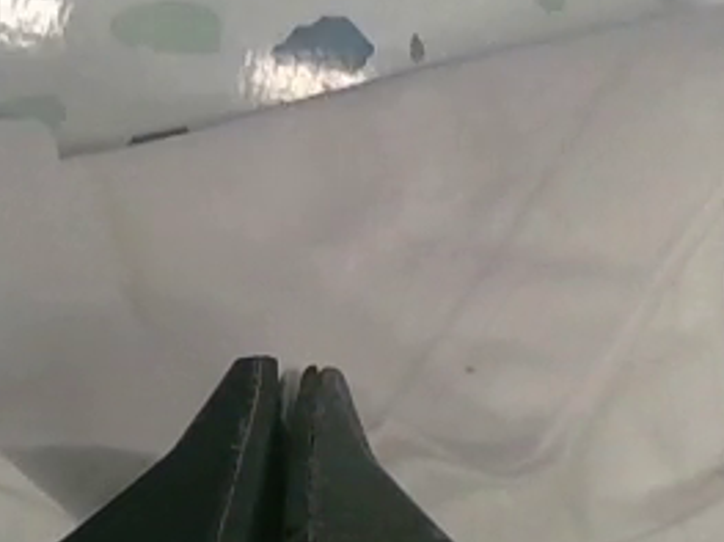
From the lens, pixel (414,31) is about 213 mm away.
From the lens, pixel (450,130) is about 216 mm away.
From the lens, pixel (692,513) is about 245 mm away.
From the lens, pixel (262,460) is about 106 mm away.
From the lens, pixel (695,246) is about 232 mm away.
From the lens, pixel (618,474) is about 238 mm away.
